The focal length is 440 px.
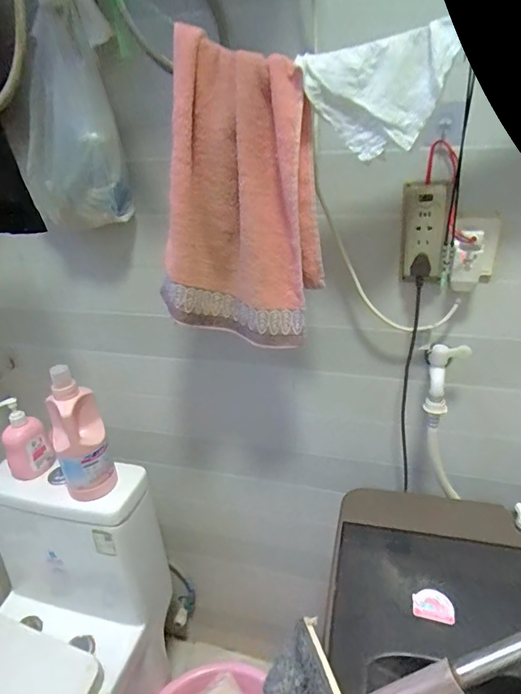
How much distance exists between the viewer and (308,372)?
2.865 feet

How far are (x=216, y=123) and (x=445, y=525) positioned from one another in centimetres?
64.9

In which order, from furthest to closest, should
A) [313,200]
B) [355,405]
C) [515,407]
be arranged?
[355,405] → [515,407] → [313,200]

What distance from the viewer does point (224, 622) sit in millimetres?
1284

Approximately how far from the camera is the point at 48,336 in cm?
103.1

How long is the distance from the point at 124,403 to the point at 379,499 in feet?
2.061

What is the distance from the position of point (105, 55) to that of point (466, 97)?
0.489 metres

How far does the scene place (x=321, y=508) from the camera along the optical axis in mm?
1029

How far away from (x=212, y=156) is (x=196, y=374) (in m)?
0.478

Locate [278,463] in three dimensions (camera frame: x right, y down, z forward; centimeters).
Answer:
(4.1, 26.5, 100.6)

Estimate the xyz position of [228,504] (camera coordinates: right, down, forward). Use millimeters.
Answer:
(-81, 396, 1114)

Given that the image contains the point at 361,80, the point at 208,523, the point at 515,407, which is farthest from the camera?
the point at 208,523

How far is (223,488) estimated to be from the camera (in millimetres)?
1086

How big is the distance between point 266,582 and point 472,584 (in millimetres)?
705

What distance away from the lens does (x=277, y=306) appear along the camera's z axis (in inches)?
26.06

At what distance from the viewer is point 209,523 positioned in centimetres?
117.2

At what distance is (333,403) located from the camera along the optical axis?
0.904 m

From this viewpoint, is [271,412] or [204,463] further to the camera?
[204,463]

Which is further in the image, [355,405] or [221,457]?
[221,457]

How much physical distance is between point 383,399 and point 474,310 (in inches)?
9.52

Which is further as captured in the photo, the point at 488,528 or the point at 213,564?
the point at 213,564

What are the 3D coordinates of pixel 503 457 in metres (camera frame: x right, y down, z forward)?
(0.446, 0.203, 0.811)

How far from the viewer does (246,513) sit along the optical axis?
1113 mm
